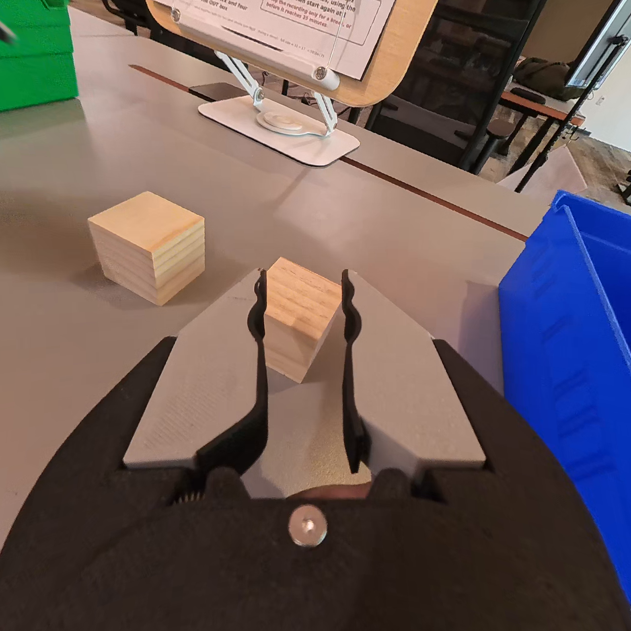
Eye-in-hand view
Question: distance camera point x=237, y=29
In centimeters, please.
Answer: 34.8 cm

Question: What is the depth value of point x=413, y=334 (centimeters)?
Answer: 9.6 cm

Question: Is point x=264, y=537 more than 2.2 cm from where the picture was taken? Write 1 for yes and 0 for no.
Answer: 1

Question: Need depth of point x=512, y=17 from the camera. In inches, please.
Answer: 38.8 in

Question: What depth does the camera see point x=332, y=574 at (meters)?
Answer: 0.046 m

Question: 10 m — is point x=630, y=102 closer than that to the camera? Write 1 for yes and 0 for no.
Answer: 1

